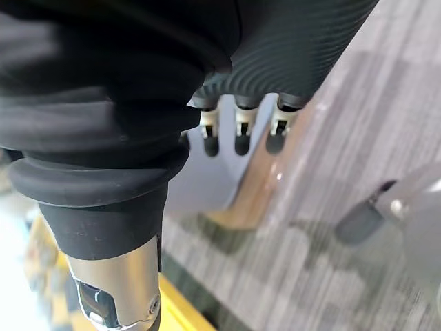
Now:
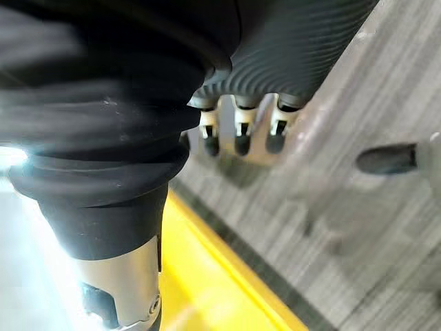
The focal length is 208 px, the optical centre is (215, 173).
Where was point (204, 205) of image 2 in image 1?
[191, 278]
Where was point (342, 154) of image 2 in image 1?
[319, 212]
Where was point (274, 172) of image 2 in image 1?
[260, 233]
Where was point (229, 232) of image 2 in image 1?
[220, 308]
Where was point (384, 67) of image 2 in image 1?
[337, 134]
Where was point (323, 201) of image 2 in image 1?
[311, 262]
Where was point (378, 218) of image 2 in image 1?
[369, 276]
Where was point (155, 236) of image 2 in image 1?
on the gripper
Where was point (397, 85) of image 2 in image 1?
[352, 147]
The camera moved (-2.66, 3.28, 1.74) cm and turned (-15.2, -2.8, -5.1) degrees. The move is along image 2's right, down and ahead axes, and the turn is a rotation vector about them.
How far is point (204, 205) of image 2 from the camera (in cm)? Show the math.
Match in image 1: (191, 278)
Lens distortion: small
Corrected for the turn = (191, 278) rotated by (15.2, 2.8, 5.1) degrees = (197, 214)
Disparity in y = 214 − 205 = 9 px, too small to triangulate
Depth ≈ 78.7 cm
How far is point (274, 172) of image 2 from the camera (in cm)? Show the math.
Match in image 1: (260, 233)
Lens distortion: small
Corrected for the turn = (260, 233) rotated by (15.2, 2.8, 5.1) degrees = (266, 181)
Disparity in y = 181 − 172 = 9 px, too small to triangulate
Depth ≈ 64.5 cm
